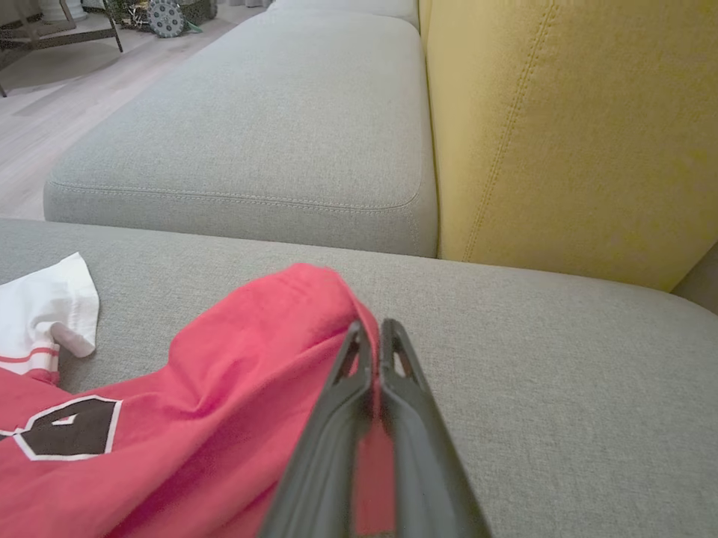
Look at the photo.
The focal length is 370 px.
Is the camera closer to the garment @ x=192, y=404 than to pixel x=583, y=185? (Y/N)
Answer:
Y
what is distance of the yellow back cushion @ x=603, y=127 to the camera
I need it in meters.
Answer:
0.328
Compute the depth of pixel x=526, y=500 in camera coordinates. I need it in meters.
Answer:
0.189
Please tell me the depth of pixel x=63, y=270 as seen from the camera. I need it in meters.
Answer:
0.314
